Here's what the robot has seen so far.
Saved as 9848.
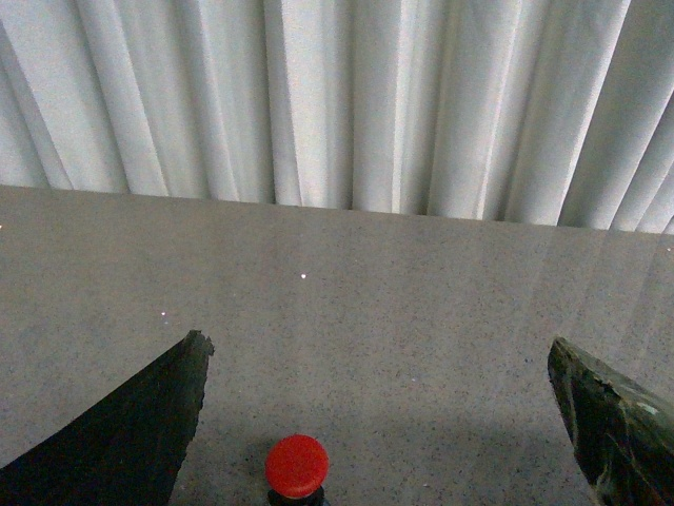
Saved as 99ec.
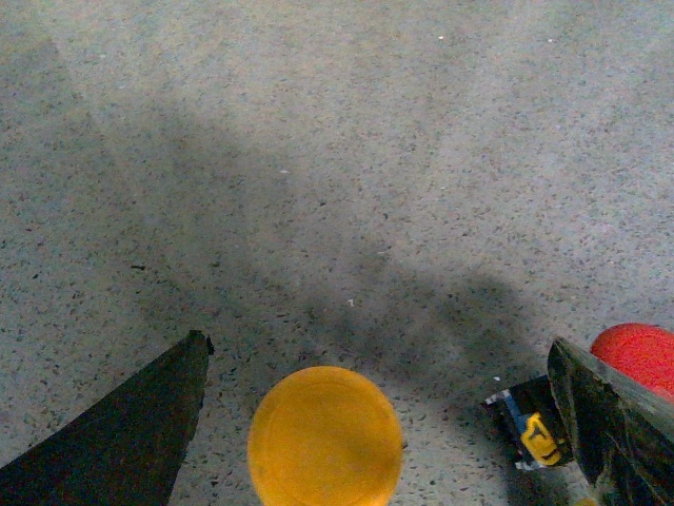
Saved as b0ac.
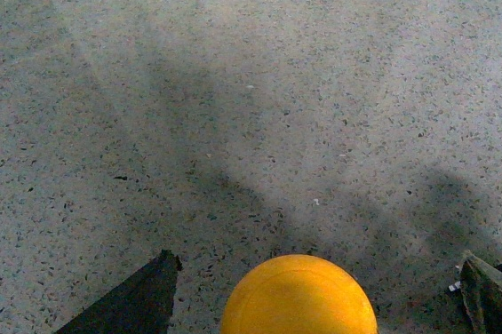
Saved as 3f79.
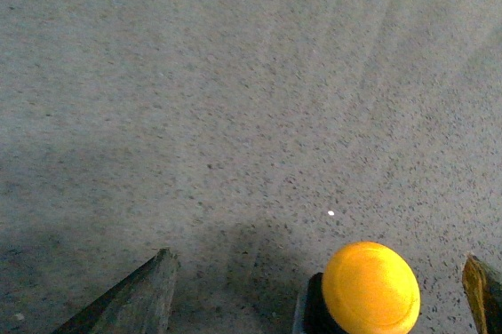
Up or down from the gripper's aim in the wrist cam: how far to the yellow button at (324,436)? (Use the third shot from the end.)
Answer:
down by 1.5 centimetres
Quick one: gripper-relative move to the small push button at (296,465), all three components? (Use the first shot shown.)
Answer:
left by 3.3 centimetres, then down by 16.0 centimetres, then forward by 7.6 centimetres
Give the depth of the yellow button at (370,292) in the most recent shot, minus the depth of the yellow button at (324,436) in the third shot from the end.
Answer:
3.1 centimetres
